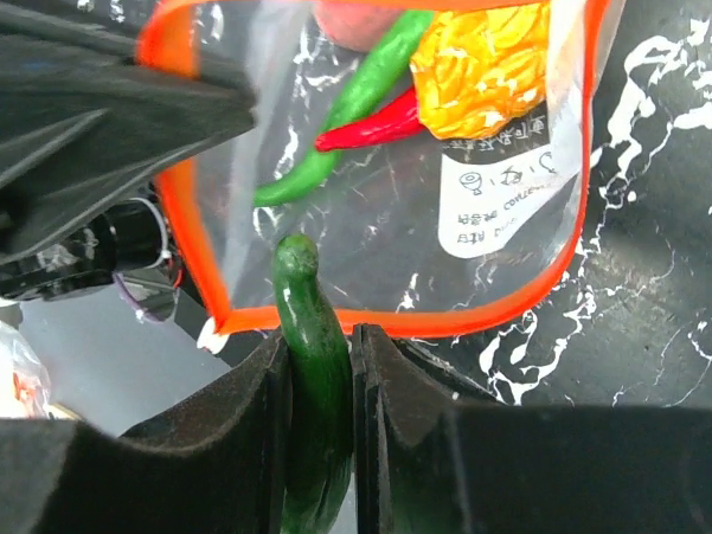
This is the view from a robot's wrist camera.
### How far away from the viewer does the spot at (x=113, y=167) sit? Roughly is fine.
Around 5 inches.

### How far is the spot at (x=678, y=57) from where the picture was taken? Roughly is fine.
Around 9 inches.

### Any idea how far the spot at (x=678, y=57) is from the spot at (x=97, y=71)? Roughly is fine.
Around 10 inches.

### camera to the spot at (x=97, y=71) distance pls
Roughly is fine.
Around 4 inches.

